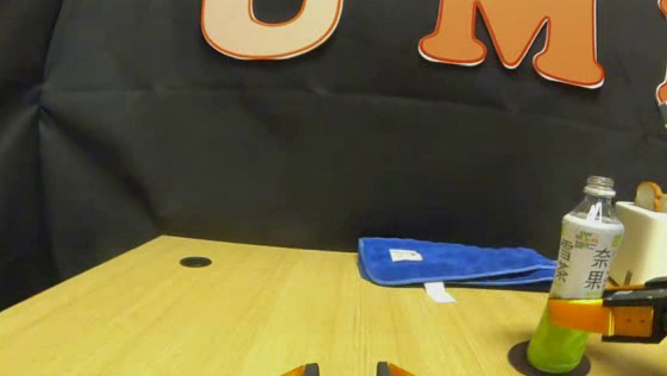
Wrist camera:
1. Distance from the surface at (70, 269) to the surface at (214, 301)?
43.0 cm
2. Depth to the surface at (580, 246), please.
27.3 cm
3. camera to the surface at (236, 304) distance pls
47.0 cm
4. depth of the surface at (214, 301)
46.9 cm
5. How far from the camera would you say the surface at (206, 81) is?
67.0 cm
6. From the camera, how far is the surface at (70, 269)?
64.3 cm
